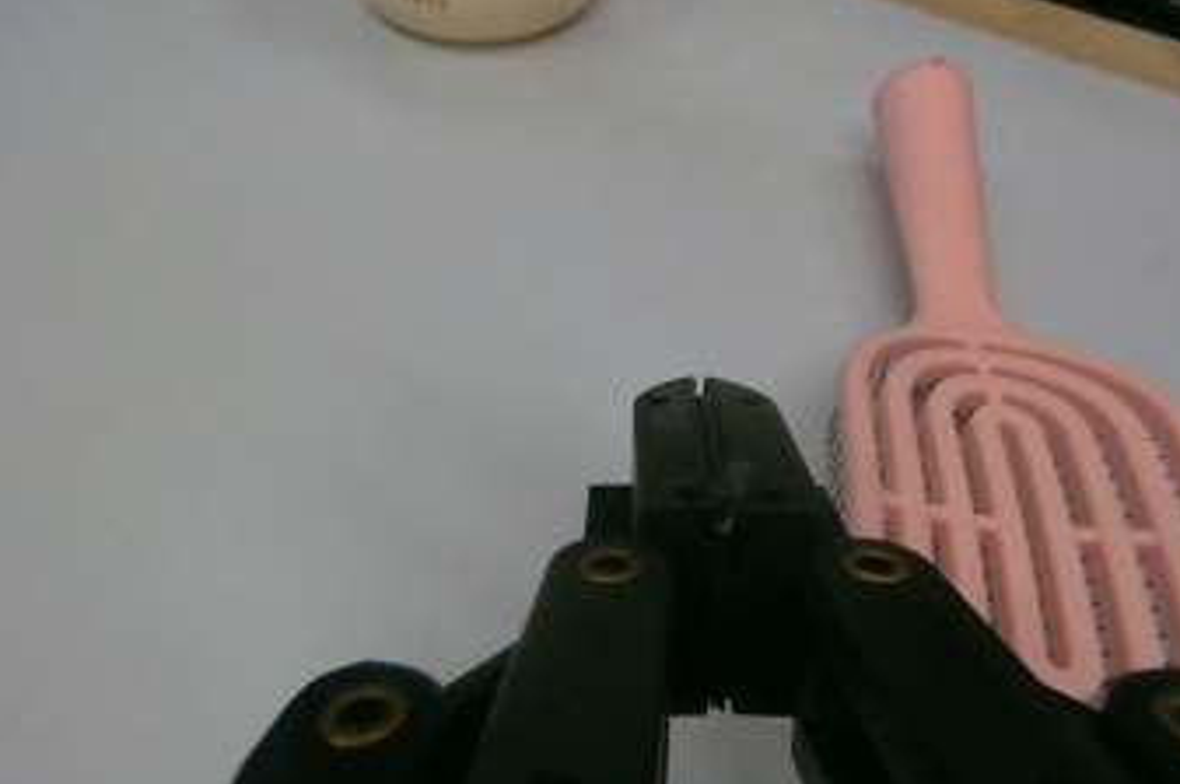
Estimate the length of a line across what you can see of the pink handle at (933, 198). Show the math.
Physical span ≈ 2.2 cm
Endpoints: (894, 205), (977, 192)
Span in pixels = sqrt((977 - 894)^2 + (205 - 192)^2) = 84 px
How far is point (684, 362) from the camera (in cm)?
20.7
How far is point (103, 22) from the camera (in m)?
0.301
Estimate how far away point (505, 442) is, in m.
0.189
